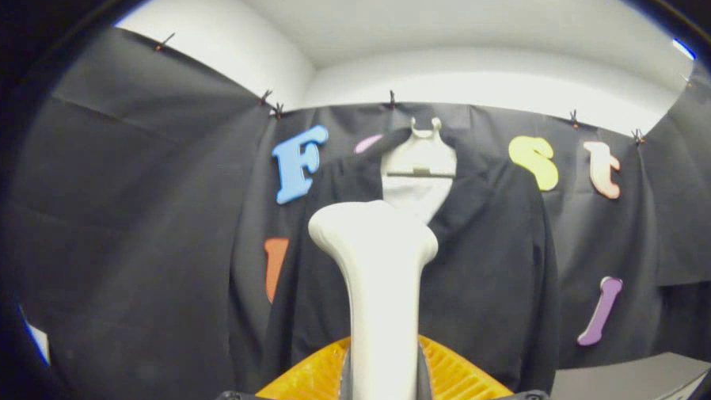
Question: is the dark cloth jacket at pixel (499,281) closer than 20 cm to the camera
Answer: No

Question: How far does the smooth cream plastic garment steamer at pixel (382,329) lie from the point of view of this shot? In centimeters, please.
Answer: It's roughly 10.2 cm from the lens.

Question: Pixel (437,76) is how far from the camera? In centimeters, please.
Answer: It's about 144.8 cm away.

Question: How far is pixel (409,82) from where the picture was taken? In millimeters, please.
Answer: It's about 1518 mm away.

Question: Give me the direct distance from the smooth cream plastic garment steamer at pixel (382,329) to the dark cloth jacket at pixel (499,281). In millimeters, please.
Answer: Close to 280 mm.

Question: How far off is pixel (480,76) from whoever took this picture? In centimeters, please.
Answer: It's roughly 130.7 cm from the lens.

